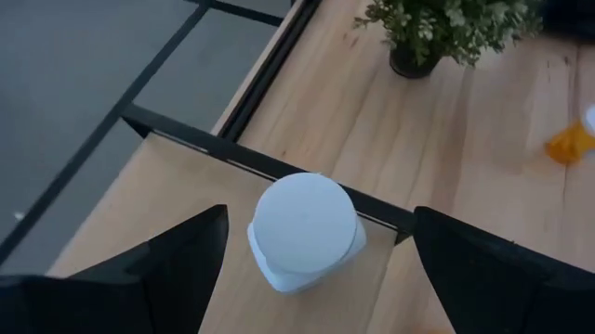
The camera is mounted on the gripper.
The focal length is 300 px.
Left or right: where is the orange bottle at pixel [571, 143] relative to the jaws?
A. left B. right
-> B. right
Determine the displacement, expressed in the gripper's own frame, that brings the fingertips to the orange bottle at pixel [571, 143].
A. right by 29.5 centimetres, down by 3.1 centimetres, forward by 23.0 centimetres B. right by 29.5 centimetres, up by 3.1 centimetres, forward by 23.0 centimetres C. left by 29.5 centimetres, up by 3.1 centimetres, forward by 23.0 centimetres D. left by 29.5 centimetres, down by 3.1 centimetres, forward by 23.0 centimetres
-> A. right by 29.5 centimetres, down by 3.1 centimetres, forward by 23.0 centimetres
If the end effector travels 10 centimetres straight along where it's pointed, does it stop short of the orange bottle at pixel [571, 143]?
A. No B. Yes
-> B. Yes
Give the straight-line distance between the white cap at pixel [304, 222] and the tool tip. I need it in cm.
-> 0.9 centimetres
